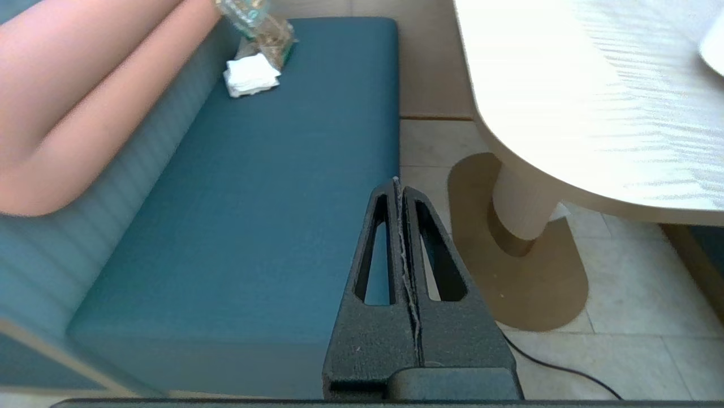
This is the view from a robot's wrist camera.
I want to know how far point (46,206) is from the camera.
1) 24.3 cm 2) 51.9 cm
2

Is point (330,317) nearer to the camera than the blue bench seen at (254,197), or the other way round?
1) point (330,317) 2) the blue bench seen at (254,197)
1

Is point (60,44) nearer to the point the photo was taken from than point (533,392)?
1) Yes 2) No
1

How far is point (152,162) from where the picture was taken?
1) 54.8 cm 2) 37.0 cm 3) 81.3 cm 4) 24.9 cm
3

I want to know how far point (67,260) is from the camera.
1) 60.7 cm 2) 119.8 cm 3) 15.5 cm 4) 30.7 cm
1

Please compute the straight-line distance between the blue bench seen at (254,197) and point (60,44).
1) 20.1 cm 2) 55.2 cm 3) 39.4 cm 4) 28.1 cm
3

